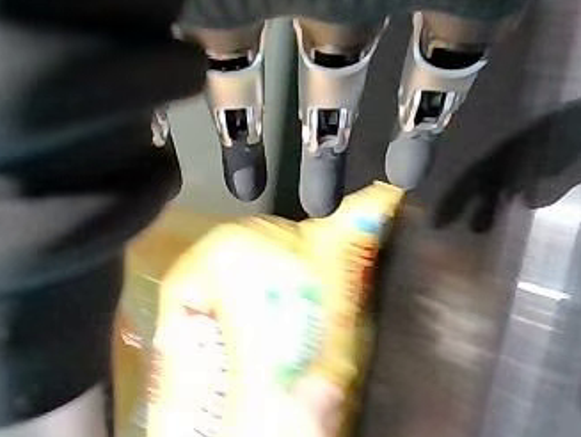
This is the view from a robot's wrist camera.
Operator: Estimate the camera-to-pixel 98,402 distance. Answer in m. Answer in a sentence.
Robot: Relative to the camera, pixel 98,402 sits at a depth of 0.066 m.
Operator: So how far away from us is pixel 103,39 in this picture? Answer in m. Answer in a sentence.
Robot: Looking through the camera, pixel 103,39 is about 0.052 m away.
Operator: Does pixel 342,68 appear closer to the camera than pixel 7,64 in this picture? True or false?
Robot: false
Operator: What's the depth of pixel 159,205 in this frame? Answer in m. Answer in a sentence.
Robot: From where the picture was taken, pixel 159,205 is about 0.064 m away.
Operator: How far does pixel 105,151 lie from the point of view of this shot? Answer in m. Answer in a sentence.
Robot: The depth of pixel 105,151 is 0.057 m.
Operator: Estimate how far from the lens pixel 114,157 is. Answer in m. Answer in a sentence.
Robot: Pixel 114,157 sits 0.058 m from the camera.
